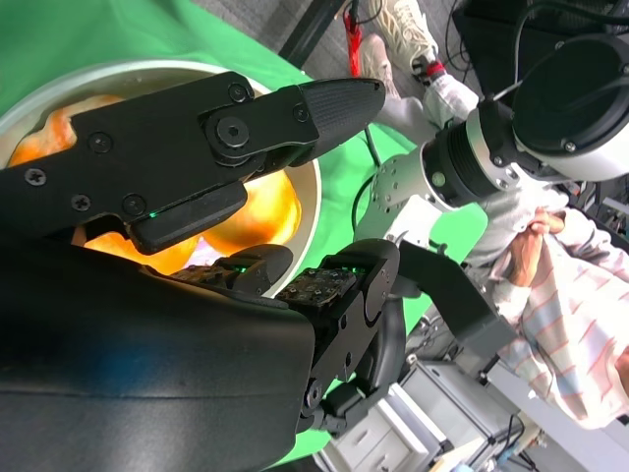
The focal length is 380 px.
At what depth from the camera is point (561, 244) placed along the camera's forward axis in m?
1.025

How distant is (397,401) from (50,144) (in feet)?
6.872

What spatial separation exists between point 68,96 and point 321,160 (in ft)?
0.752

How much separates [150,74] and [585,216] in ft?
3.923

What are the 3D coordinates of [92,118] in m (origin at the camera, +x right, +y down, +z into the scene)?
(-0.040, -0.021, 0.067)

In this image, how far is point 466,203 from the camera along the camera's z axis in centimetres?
29.3

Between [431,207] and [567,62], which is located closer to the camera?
[567,62]

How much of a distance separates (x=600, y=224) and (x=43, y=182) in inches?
53.05

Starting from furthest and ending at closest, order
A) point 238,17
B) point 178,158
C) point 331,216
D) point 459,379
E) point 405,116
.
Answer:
point 459,379 > point 405,116 > point 238,17 > point 331,216 > point 178,158

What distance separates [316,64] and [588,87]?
88.8cm

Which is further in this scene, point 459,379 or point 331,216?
point 459,379

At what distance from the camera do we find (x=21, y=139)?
0.196 metres

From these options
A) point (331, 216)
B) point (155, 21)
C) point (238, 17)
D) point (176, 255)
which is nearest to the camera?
point (176, 255)

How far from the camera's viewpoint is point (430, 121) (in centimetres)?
93.9

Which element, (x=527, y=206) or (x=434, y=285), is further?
(x=527, y=206)

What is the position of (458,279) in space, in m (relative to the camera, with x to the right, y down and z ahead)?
(0.090, 0.029, 0.246)

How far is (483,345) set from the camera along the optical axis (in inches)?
9.15

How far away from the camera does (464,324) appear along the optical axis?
0.754 ft

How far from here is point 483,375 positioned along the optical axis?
2.993m

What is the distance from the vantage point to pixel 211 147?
7.8cm

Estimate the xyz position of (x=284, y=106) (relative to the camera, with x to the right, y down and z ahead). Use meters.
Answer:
(-0.008, -0.029, 0.087)

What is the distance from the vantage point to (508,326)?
0.757 feet

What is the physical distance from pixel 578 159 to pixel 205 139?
216 mm
